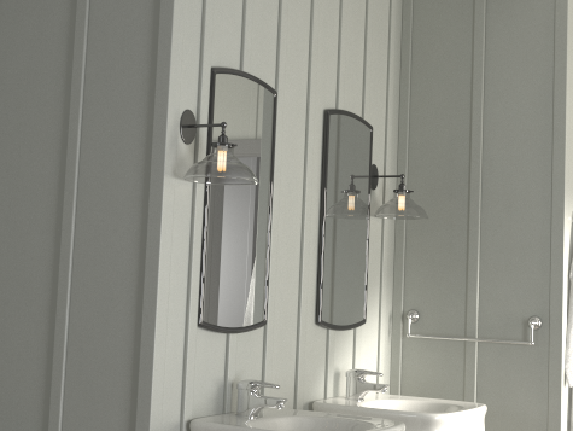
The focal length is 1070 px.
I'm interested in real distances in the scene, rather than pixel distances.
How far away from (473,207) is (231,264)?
145 cm

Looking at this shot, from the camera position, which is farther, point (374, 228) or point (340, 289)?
point (374, 228)

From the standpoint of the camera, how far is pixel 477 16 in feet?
15.3

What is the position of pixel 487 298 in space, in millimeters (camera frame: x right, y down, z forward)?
(857, 353, 4543)

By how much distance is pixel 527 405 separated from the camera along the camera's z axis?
4424mm

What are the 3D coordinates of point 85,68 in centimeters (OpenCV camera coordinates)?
(-65, -48, 344)

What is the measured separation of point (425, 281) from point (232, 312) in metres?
1.38

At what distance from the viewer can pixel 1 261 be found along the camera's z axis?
354 cm

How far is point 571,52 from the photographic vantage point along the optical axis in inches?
179

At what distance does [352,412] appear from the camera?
12.9 ft

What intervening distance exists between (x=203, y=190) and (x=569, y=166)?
1850mm

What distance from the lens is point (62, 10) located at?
3.51 m

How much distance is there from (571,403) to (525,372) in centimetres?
27

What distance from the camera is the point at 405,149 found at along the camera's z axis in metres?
4.77

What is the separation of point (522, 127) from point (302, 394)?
1.51 m

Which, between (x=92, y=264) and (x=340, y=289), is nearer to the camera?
(x=92, y=264)

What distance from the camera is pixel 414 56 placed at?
15.8 feet

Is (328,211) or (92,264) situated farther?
(328,211)

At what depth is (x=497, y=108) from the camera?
4586 millimetres

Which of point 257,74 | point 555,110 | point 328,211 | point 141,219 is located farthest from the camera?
point 555,110

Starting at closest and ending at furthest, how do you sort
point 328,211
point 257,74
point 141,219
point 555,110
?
point 141,219 < point 257,74 < point 328,211 < point 555,110

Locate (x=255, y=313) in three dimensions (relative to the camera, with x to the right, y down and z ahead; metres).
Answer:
(-0.11, 0.33, 3.68)

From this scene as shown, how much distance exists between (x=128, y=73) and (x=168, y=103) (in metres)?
0.20
